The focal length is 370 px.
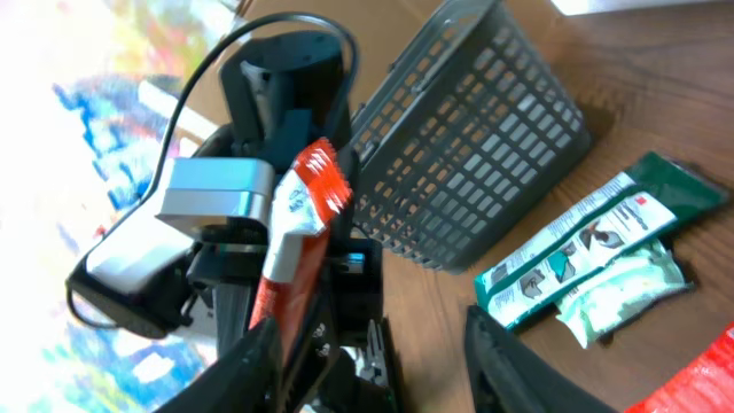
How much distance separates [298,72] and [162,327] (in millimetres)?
358

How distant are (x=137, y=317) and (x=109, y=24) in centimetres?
78.7

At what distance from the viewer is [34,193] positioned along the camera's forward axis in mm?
1002

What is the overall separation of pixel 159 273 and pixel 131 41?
2.388 ft

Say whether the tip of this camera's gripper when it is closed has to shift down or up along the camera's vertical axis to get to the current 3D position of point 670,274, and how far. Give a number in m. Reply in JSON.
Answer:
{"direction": "down", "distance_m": 0.032}

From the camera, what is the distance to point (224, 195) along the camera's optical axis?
0.131 metres

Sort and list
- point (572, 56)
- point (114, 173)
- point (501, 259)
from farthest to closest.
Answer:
point (114, 173)
point (572, 56)
point (501, 259)

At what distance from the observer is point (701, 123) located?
43.7 centimetres

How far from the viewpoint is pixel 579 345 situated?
0.411 meters

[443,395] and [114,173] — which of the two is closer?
[443,395]

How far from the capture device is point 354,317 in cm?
19.9

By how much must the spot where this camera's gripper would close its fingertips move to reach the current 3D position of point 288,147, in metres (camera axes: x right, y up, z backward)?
(-0.029, 0.057, -0.050)

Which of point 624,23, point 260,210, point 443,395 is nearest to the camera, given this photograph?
point 260,210

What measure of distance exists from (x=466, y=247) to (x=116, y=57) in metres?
0.909

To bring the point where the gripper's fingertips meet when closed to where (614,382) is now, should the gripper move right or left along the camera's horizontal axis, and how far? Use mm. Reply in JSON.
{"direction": "right", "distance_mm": 246}

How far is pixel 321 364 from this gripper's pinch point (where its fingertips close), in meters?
0.102

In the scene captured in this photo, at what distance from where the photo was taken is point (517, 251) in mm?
549

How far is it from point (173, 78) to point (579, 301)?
3.145ft

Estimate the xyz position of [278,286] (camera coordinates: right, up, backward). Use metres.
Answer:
(-0.023, -0.021, -0.098)

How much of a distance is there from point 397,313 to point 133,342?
101.9 cm

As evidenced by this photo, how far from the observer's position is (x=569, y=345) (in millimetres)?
420

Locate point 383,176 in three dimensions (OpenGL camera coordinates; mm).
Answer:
(28, 41, -525)

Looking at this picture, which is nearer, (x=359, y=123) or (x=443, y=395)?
(x=443, y=395)

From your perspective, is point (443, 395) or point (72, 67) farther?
point (72, 67)

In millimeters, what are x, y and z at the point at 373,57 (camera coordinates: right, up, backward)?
(23, 352, -890)

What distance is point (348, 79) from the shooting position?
0.202m

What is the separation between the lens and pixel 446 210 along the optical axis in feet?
1.878
